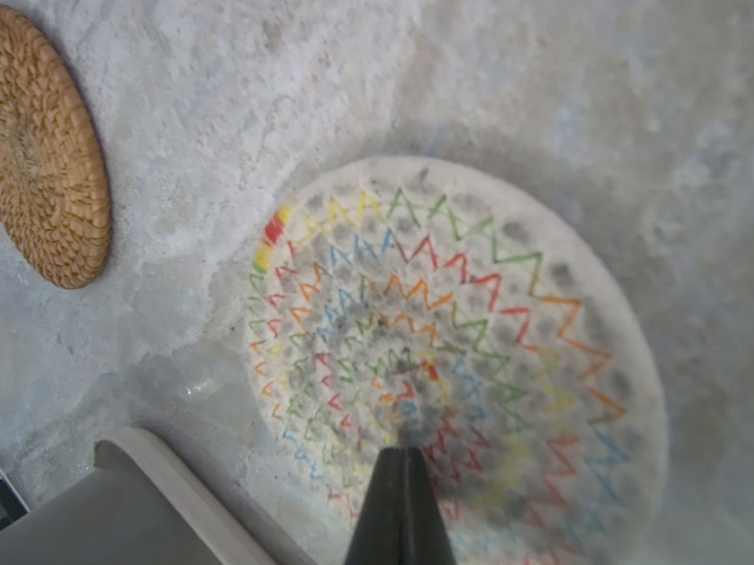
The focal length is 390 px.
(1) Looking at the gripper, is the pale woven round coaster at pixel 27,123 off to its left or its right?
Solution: left
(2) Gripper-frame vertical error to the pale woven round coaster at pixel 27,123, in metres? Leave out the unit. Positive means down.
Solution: -0.061
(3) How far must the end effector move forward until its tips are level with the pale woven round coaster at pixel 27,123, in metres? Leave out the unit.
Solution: 0.095
